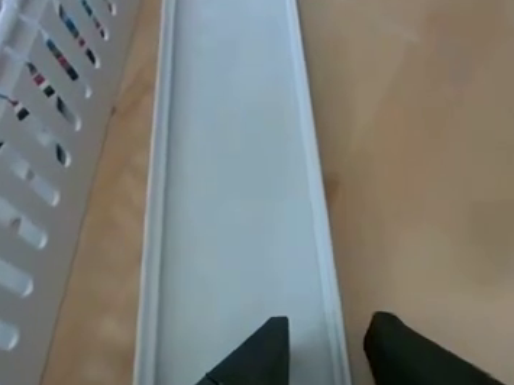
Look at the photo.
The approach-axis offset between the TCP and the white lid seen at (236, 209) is 3.1 cm.
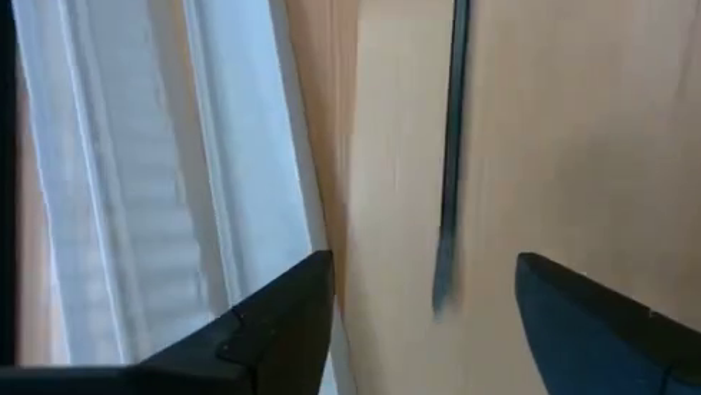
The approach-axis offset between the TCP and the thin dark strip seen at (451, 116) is 5.0 cm.
